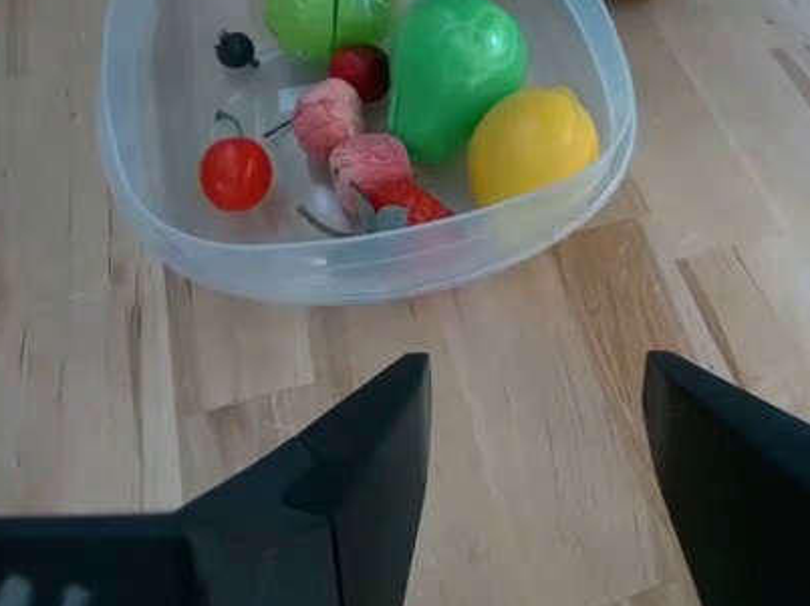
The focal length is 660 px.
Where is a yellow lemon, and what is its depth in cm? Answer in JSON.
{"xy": [532, 143], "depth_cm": 21.3}
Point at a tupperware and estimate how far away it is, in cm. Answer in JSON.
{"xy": [367, 105], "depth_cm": 25.4}
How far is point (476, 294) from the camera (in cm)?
22.9
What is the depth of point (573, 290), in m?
0.23
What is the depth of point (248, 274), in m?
0.20
